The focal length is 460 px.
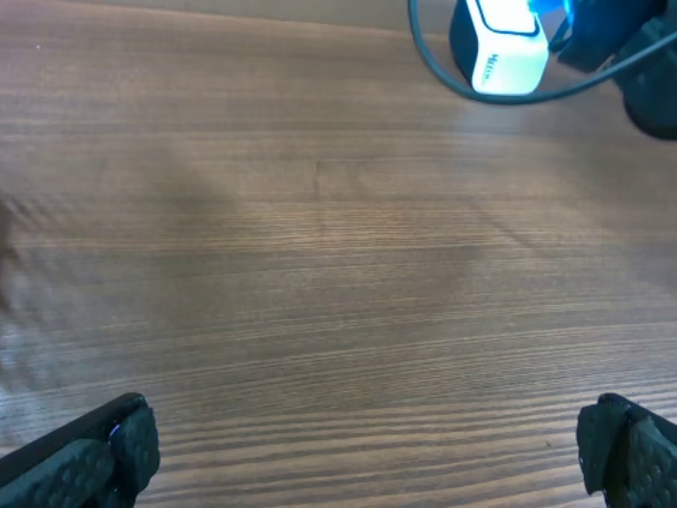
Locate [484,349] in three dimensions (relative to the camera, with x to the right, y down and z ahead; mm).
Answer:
(95, 62, 292)

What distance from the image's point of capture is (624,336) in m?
0.311

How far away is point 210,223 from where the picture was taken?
33.7cm

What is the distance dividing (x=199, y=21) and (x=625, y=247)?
1.676ft

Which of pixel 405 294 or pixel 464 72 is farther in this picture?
pixel 464 72

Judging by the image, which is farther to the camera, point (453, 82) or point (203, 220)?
point (453, 82)

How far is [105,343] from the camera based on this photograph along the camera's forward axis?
26.8cm

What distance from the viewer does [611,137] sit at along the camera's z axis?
1.611ft

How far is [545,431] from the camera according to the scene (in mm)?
259

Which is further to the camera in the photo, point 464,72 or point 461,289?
point 464,72

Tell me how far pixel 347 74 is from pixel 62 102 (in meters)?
0.272

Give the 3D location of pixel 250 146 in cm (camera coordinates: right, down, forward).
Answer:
(-7.5, -9.3, 40.0)

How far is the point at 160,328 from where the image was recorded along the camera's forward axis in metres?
0.278

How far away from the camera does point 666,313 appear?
32.9 centimetres

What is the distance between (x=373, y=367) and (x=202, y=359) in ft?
0.325

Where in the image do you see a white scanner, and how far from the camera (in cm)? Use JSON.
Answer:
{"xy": [501, 51], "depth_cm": 47.7}

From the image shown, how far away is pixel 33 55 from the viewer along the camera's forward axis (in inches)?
17.73

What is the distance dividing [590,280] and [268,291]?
246 mm
